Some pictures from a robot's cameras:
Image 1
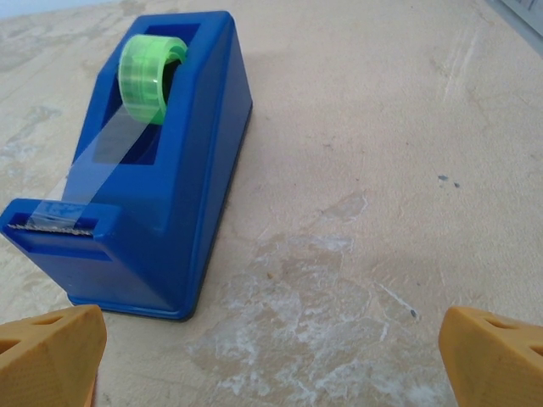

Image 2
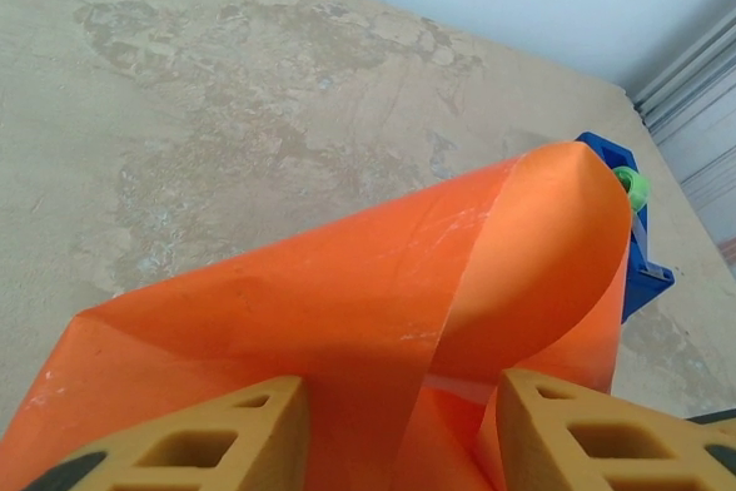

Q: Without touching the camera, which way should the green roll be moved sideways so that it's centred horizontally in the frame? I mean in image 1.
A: right
